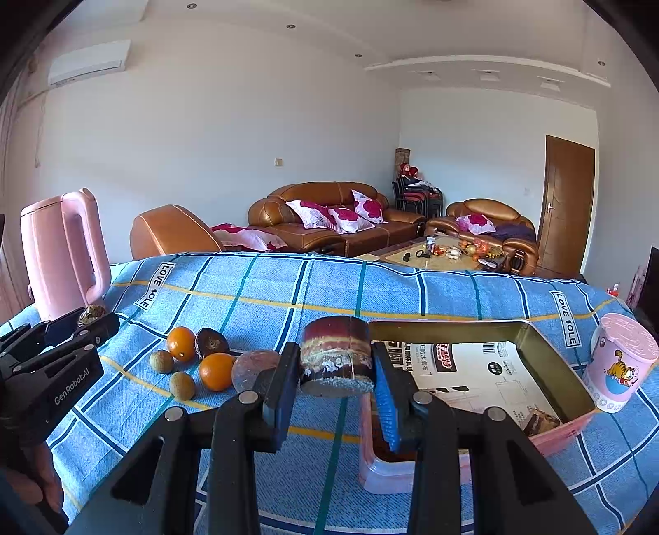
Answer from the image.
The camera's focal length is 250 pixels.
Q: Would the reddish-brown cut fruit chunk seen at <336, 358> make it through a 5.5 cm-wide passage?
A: yes
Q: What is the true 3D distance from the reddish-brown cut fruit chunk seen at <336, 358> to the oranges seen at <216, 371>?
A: ~14.7 cm
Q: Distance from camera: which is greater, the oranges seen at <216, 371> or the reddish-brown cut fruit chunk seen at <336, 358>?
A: the oranges
